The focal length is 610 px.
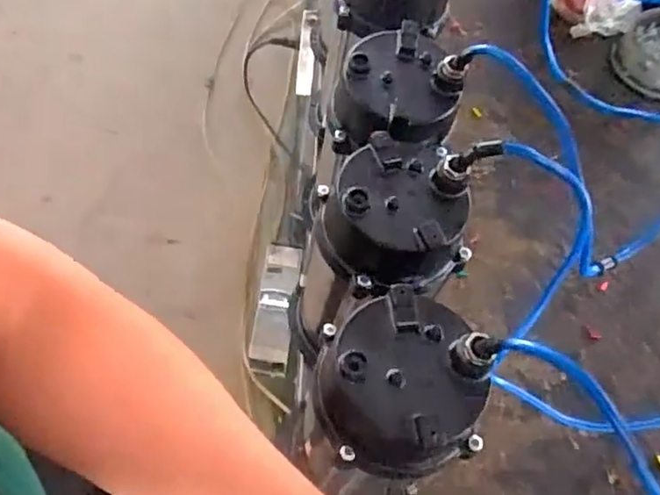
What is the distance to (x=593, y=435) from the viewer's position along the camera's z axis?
0.70m

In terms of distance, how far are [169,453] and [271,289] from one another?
3.705ft

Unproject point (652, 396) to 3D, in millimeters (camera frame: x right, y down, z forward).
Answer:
(401, 186, 794)

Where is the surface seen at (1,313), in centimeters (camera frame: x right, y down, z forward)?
(-16.4, 3.3, 29.6)

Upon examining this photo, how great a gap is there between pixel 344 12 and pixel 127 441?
0.52m

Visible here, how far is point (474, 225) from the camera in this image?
2.639 ft

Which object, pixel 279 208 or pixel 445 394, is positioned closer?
pixel 445 394

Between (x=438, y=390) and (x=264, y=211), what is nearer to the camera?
(x=438, y=390)

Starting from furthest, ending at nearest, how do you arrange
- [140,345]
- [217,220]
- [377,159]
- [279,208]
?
1. [217,220]
2. [279,208]
3. [377,159]
4. [140,345]

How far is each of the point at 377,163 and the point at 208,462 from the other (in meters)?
0.28

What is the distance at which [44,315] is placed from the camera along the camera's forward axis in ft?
1.00

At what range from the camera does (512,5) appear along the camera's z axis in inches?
40.65

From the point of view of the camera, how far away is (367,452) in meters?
0.44

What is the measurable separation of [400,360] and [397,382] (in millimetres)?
16

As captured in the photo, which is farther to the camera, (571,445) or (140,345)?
(571,445)

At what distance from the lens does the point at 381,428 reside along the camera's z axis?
1.386 ft

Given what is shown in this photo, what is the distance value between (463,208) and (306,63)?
781 mm

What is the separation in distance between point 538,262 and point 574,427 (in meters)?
0.21

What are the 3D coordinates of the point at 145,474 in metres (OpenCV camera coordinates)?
(-0.107, 0.131, 0.349)

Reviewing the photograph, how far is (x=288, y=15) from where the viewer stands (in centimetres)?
197.0

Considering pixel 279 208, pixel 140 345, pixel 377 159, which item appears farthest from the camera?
pixel 279 208

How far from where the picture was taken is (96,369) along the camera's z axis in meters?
0.32

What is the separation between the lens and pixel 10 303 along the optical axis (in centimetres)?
29.9
